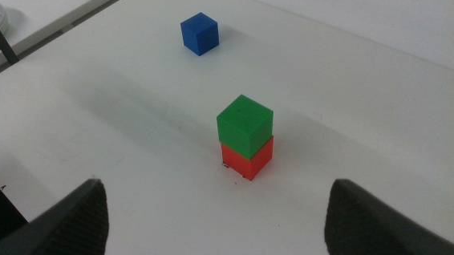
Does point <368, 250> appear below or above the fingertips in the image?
below
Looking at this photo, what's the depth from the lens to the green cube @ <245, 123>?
43.1 centimetres
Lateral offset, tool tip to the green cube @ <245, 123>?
5.1 centimetres to the right
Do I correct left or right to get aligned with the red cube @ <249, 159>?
right
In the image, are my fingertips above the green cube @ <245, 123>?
no
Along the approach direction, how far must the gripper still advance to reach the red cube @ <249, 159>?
30.8 centimetres
